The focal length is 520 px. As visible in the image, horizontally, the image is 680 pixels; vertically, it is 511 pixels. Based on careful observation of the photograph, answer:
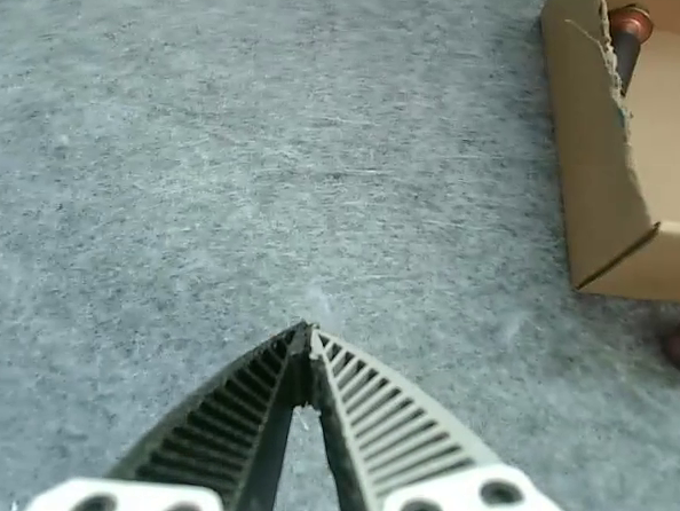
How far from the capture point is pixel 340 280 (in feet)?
0.633

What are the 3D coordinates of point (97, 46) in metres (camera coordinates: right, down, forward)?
(-0.111, -0.096, 0.238)

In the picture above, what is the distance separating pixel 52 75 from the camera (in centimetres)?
23.0

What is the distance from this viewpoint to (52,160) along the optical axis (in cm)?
21.0

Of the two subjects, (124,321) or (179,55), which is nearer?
(124,321)

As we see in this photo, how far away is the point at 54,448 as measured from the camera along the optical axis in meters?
0.164

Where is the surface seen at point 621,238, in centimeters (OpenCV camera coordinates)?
(9.0, -0.5, 16.6)

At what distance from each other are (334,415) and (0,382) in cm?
13.3

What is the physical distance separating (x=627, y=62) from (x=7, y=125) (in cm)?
26.5

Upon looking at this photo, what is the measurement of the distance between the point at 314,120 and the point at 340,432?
159mm

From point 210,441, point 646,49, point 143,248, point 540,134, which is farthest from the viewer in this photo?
point 646,49

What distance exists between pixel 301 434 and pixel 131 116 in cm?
15.0

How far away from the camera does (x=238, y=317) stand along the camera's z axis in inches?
7.29

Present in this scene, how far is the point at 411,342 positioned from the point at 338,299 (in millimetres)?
30

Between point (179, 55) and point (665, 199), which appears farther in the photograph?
point (179, 55)

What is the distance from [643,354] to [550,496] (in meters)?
0.063

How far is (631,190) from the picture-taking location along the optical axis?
160mm

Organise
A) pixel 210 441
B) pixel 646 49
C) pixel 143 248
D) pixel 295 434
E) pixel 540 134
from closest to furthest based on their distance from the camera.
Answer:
pixel 210 441, pixel 295 434, pixel 143 248, pixel 540 134, pixel 646 49

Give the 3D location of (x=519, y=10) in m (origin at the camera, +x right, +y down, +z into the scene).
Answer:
(0.090, -0.122, 0.260)

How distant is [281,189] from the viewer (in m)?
0.209

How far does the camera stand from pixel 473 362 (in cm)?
18.1

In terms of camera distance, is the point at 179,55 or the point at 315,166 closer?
the point at 315,166

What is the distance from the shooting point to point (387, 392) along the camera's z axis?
0.102m
